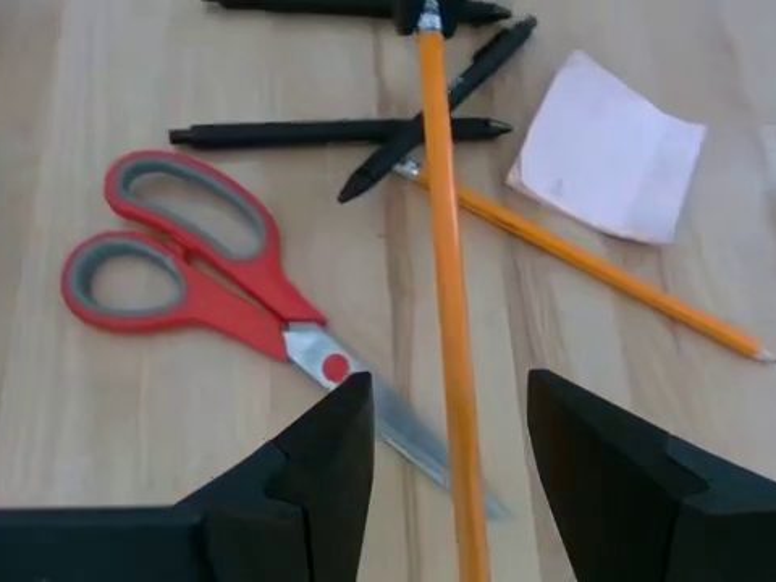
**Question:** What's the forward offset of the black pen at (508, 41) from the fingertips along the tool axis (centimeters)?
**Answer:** 16.9 cm.

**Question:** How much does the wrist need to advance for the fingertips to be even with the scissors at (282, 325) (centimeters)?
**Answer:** 8.0 cm or so.

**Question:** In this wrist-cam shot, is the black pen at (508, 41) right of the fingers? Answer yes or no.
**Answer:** Yes.

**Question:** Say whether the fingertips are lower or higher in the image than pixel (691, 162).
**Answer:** In the image, the fingertips appear lower than pixel (691, 162).

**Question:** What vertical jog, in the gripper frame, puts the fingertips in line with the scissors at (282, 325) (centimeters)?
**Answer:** The gripper's vertical error to the scissors at (282, 325), expressed in its own frame, is 2.0 cm down.

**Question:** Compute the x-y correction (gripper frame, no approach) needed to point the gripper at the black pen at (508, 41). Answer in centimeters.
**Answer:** Shift 4.0 cm to the right and 8.4 cm up.

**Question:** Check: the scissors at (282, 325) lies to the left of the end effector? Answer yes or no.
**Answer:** Yes.

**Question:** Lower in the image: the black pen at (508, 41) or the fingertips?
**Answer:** The fingertips are lower in the image.

